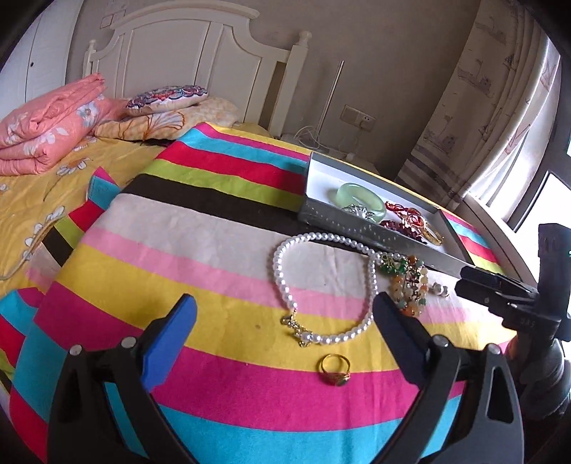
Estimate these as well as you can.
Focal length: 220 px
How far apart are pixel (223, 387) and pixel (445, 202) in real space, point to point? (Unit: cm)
85
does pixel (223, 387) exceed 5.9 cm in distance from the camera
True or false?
True
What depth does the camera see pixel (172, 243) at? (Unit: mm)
172
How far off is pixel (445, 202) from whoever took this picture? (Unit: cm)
64
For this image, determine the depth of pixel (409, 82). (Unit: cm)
79
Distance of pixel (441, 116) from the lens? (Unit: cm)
66
